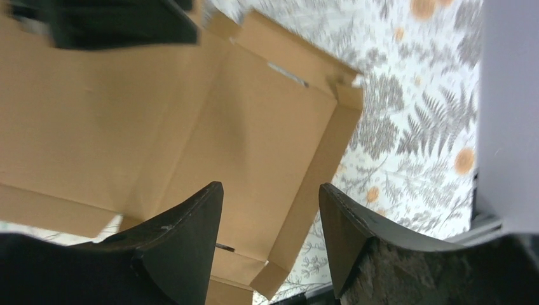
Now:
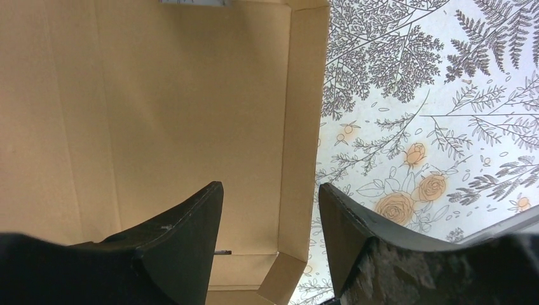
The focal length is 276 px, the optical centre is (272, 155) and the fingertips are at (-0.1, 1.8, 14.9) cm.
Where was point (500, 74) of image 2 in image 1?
[422, 156]
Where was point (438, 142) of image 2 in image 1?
[386, 189]
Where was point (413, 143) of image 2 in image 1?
[373, 186]
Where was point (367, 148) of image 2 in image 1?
[347, 182]
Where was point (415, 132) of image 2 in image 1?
[375, 179]
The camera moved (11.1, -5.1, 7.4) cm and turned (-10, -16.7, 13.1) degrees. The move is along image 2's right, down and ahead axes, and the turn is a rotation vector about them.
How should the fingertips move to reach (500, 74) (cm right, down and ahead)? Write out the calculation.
Same point in image 1: (422, 156)
Lens distortion: small
Corrected for the turn = (422, 156) rotated by (10, 16.7, -13.1) degrees = (545, 46)
Parallax in x = 545 - 500 = 45 px
Pixels from centre = 545 - 272 = 273 px
Depth = (focal length * move right - pixels from centre * move ahead) / parallax = (276 * 11.1 - 273 * 7.4) / 45 = (3063.6 - 2020.2) / 45 = 1043.4 / 45 = 23.2 cm
Right of the camera ≈ 19.5 cm
Down from the camera ≈ -6.9 cm
Offset = (right, down, depth) - fingertips = (19.5, -6.9, 23.2) - (-0.1, 1.8, 14.9) = (19.6, -8.7, 8.3) cm
Between the fingers? no
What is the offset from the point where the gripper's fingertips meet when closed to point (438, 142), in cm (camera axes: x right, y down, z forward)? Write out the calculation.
Same point in image 1: (386, 189)
Lens distortion: small
Corrected for the turn = (386, 189) rotated by (10, 16.7, -13.1) degrees = (497, 100)
Parallax in x = 497 - 438 = 59 px
Pixels from centre = 497 - 272 = 225 px
Depth = (focal length * move right - pixels from centre * move ahead) / parallax = (276 * 11.1 - 225 * 7.4) / 59 = (3063.6 - 1665) / 59 = 1398.6 / 59 = 23.7 cm
Right of the camera ≈ 14.5 cm
Down from the camera ≈ -1.1 cm
Offset = (right, down, depth) - fingertips = (14.5, -1.1, 23.7) - (-0.1, 1.8, 14.9) = (14.6, -2.9, 8.8) cm
Between the fingers? no
